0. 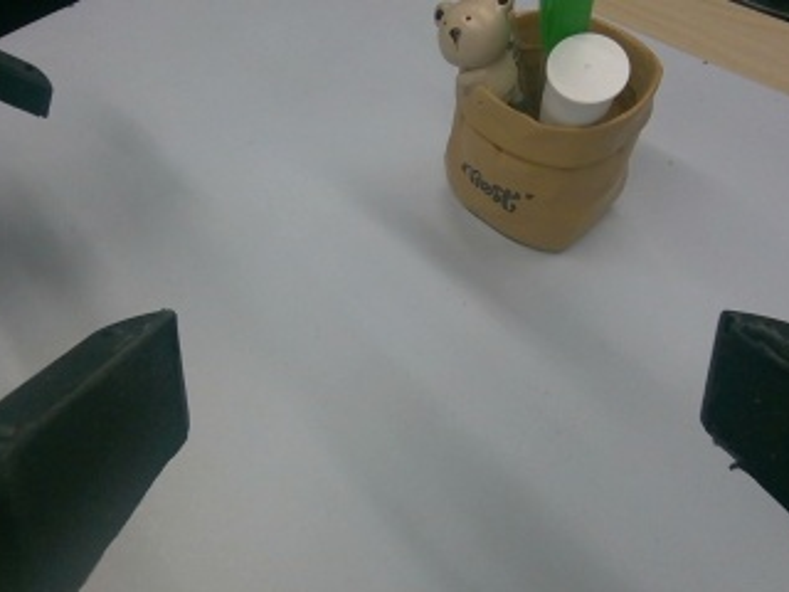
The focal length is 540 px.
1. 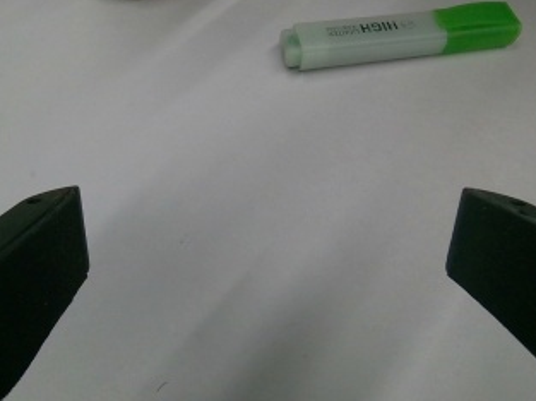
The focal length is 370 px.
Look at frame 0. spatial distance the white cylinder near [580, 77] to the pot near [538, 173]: 43 millimetres
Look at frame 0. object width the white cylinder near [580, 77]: 26 millimetres
